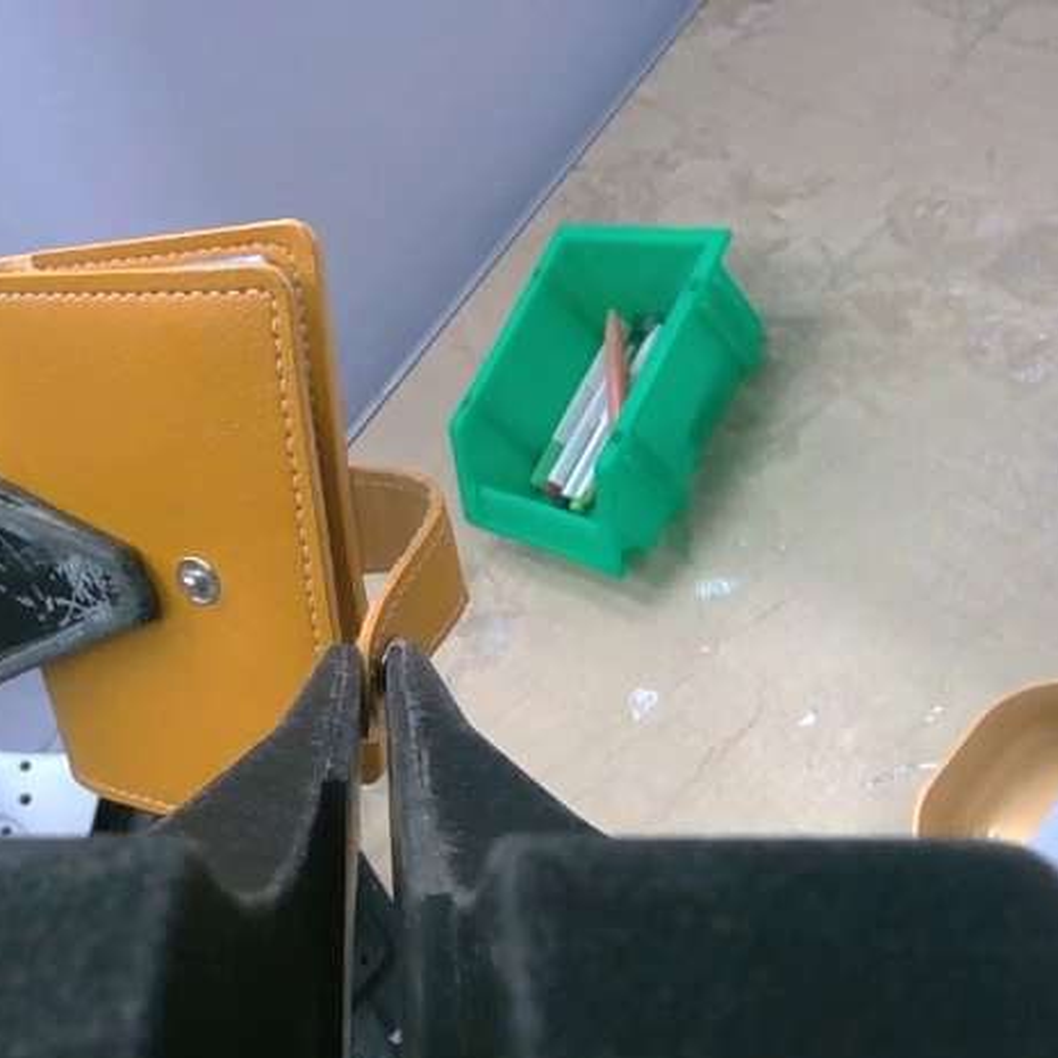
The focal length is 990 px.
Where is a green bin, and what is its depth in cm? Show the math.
Location: (645, 271)
Opposite edges: (528, 542), (690, 228)
Apparent span = √((690 - 528)² + (542 - 228)²) = 353 px
Real span ≈ 18.7 cm
Distance from the camera = focal length · real span / apparent span = 990 · 18.7 / 353 = 52.4 cm
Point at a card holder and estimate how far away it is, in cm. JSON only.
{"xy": [149, 342], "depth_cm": 15.2}
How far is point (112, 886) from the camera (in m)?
0.03
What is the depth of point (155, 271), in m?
0.15
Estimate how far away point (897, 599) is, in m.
0.45
